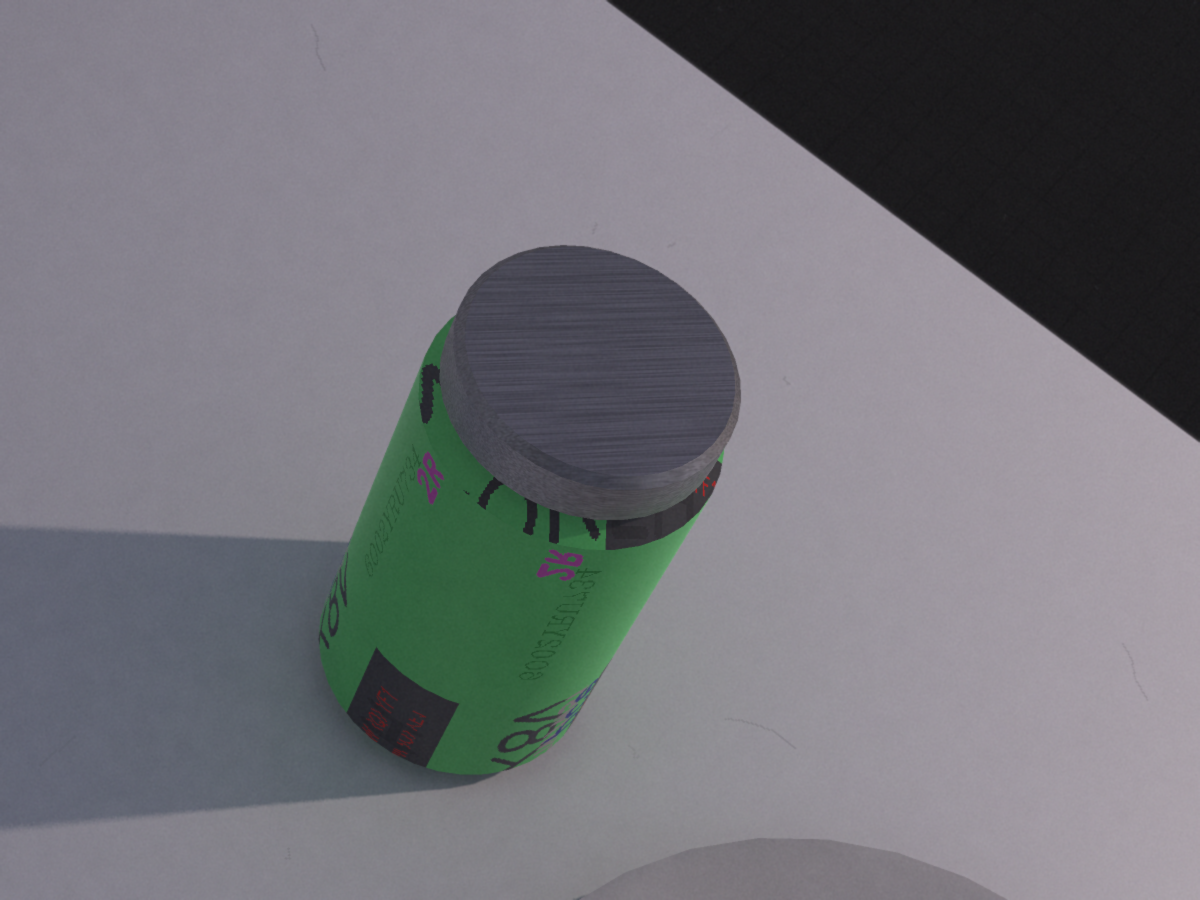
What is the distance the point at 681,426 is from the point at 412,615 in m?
0.079

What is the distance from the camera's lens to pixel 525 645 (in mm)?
518

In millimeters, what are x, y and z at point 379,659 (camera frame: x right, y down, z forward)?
(-49, 47, 542)

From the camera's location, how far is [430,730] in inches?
21.66

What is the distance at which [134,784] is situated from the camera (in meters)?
0.546

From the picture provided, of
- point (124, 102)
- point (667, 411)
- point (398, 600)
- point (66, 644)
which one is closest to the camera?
point (667, 411)

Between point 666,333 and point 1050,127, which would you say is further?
point 1050,127

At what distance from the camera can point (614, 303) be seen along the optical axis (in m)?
0.500

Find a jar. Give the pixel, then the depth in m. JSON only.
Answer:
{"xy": [527, 506], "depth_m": 0.485}

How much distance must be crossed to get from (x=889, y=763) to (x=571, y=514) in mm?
164

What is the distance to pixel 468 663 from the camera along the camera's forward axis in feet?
1.725

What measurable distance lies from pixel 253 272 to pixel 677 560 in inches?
5.28

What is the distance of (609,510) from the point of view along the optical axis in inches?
18.96

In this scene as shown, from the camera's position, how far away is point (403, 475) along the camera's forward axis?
507mm

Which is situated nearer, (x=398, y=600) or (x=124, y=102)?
(x=398, y=600)

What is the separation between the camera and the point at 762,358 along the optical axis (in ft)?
2.211

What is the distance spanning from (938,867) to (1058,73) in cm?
148.7

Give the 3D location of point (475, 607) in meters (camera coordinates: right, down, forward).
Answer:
(-0.026, 0.033, 0.510)
